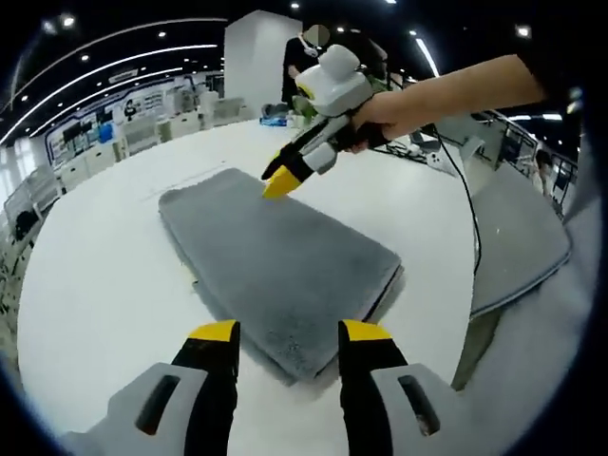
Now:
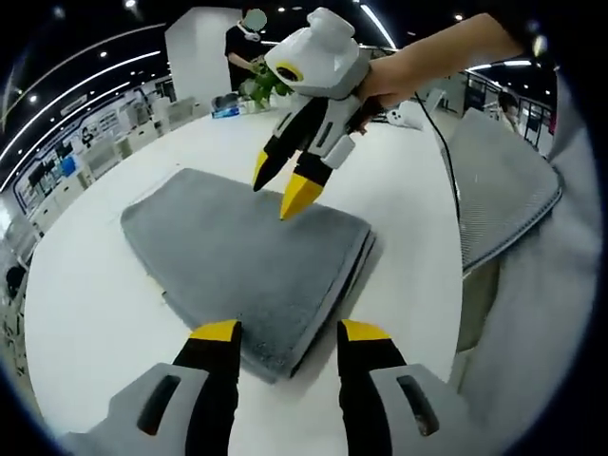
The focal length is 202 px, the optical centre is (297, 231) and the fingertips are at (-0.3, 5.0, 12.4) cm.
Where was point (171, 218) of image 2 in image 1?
[214, 212]
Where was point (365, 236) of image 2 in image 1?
[395, 268]
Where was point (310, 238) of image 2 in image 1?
[343, 259]
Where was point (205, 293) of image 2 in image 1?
[242, 291]
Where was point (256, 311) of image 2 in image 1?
[285, 315]
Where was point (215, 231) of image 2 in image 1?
[258, 236]
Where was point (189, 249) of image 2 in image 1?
[231, 247]
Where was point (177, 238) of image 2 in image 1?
[219, 234]
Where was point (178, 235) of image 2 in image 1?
[220, 230]
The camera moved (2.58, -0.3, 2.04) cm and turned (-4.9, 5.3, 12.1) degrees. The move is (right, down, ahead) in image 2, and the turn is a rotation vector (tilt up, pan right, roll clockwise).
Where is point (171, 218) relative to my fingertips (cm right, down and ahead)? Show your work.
Match in image 1: (214, 212)
Lens distortion: too large to triangulate
Depth by eye ≈ 25.1 cm
Right of the camera ≈ -18.2 cm
Down from the camera ≈ -1.9 cm
From the fingertips = (right, down, depth) - fingertips = (-18.2, -1.9, 25.1) - (-0.3, 5.0, 12.4) = (-17.9, -6.9, 12.7) cm
Would closing now pinch that exact spot? no
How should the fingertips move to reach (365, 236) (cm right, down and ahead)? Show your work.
Match in image 1: (395, 268)
Lens distortion: too large to triangulate
Depth by eye ≈ 20.2 cm
Right of the camera ≈ 7.1 cm
Down from the camera ≈ 0.5 cm
From the fingertips = (right, down, depth) - fingertips = (7.1, 0.5, 20.2) - (-0.3, 5.0, 12.4) = (7.4, -4.5, 7.8) cm
Would closing now pinch that exact spot? no
